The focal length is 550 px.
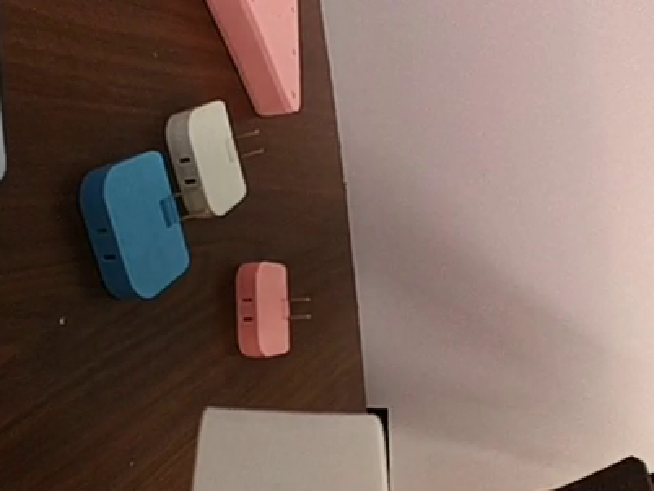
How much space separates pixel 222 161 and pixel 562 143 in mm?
452

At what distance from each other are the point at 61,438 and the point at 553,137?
0.60 meters

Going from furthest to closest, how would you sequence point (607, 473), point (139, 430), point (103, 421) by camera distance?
point (139, 430)
point (103, 421)
point (607, 473)

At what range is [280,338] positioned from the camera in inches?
15.10

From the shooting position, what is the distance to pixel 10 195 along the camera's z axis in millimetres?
187

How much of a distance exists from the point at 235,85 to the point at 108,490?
0.932 ft

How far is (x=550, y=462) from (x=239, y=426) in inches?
27.39

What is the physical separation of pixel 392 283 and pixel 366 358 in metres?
0.11

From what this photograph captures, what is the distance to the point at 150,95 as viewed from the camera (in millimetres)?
284

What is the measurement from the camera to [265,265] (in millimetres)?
368

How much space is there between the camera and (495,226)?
2.113ft

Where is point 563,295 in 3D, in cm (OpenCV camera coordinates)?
(29.0, 5.6, 62.7)

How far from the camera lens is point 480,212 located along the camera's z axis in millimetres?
647

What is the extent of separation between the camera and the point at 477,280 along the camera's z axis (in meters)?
0.66

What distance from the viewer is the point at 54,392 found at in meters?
0.20

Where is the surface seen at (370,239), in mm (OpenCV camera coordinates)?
(54, -7, 692)

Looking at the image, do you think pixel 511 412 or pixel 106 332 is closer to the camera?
pixel 106 332

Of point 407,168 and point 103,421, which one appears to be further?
point 407,168

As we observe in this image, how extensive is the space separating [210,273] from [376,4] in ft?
1.57

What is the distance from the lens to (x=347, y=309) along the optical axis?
597mm

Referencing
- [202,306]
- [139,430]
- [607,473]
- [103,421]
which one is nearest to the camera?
[607,473]

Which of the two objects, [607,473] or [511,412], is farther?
[511,412]

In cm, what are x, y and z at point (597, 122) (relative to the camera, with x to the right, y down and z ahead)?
(32.3, -15.0, 59.2)
